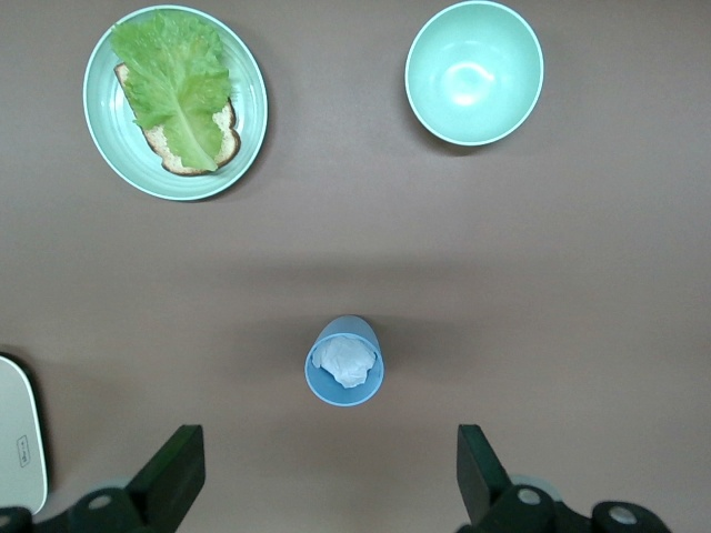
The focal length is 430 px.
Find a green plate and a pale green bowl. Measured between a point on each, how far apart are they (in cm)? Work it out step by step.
Green plate: at (119, 139), depth ≈ 47.7 cm
Pale green bowl: at (474, 58), depth ≈ 45.3 cm
Offset across the image ≈ 39.8 cm
Depth offset = 47.7 - 45.3 = 2.4 cm
Distance = √(offset across the image² + depth offset²) = √(39.8² + 2.4²) = 39.9 cm
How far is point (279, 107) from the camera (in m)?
0.480
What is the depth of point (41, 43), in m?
0.473
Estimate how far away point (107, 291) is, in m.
0.527
